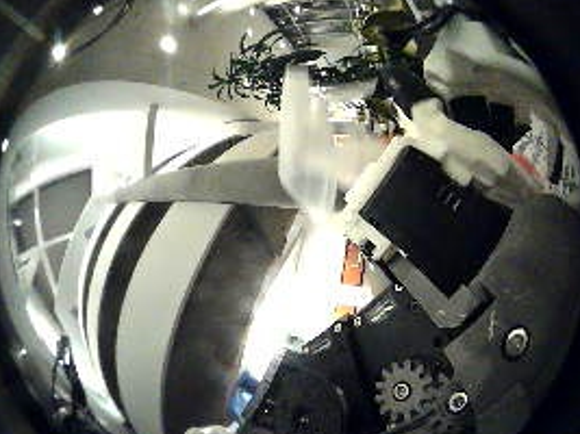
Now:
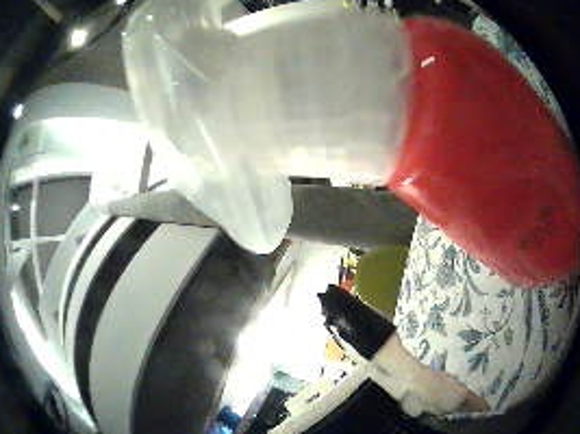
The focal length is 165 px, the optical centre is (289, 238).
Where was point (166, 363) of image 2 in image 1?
[191, 333]
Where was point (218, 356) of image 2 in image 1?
[237, 322]
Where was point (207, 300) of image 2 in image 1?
[225, 270]
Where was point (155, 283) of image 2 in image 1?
[175, 259]
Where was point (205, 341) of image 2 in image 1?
[225, 309]
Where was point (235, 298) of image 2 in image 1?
[250, 266]
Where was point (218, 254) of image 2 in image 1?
[233, 227]
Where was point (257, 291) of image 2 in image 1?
[269, 259]
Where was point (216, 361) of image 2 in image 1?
[235, 327]
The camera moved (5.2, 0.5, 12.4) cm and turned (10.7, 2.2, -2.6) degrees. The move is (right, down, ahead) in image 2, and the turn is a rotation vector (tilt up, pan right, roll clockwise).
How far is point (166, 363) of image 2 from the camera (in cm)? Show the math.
Match in image 1: (191, 333)
Lens distortion: too large to triangulate
Estimated depth ≈ 123.6 cm
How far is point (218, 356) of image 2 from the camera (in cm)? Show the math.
Match in image 1: (237, 322)
Lens distortion: too large to triangulate
Estimated depth ≈ 206.7 cm
